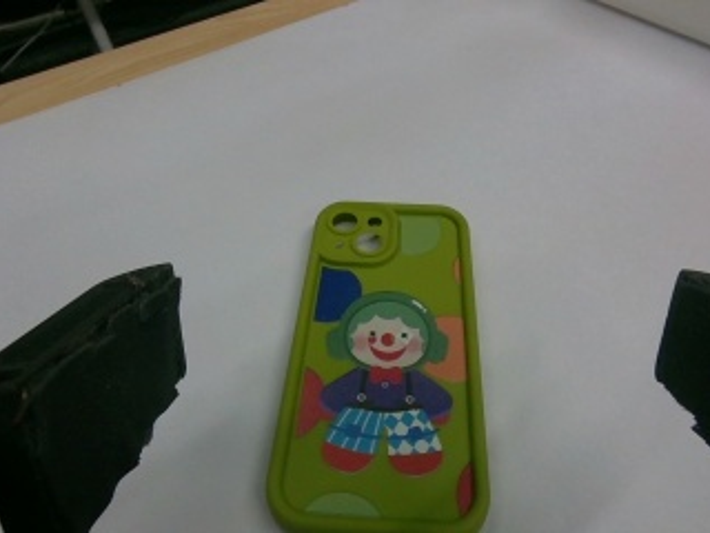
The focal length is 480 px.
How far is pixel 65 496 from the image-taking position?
63 millimetres

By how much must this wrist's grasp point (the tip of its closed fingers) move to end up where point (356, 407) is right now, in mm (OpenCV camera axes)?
(-14, 45, 66)

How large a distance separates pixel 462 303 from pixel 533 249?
0.06 m

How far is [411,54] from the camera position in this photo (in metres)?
0.36

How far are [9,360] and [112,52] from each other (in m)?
0.44

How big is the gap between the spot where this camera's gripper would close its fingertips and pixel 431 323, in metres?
0.09

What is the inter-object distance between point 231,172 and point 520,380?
0.19m

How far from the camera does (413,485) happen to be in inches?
6.33

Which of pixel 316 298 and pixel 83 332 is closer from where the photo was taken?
pixel 83 332

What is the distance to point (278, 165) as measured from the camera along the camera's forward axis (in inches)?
11.21

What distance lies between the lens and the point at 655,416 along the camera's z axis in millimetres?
182

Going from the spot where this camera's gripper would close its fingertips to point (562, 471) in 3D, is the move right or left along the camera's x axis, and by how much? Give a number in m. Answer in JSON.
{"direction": "right", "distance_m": 0.061}

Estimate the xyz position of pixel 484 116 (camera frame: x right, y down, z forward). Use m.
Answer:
(0.084, -0.097, 0.308)

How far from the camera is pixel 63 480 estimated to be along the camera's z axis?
0.06 meters

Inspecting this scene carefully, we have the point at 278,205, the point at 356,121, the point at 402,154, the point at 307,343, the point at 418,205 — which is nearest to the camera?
the point at 307,343

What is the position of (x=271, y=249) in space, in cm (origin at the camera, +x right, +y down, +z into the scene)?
(-4.1, -0.8, 24.4)

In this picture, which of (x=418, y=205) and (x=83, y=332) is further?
(x=418, y=205)

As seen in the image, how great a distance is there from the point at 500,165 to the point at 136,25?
1.91 meters

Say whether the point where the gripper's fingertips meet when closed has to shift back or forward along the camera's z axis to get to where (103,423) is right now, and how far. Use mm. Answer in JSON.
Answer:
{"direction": "back", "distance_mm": 44}

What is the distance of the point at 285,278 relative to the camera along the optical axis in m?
0.23

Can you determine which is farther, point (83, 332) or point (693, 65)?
point (693, 65)

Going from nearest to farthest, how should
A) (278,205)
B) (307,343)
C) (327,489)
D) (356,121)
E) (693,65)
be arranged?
(327,489)
(307,343)
(278,205)
(356,121)
(693,65)

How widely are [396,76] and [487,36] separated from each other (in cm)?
9.4

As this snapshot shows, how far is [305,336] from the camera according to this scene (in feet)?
0.65

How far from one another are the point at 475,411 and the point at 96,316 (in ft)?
0.46

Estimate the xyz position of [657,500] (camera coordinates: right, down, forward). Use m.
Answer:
(0.106, 0.082, 0.163)

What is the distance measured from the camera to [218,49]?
16.07 inches
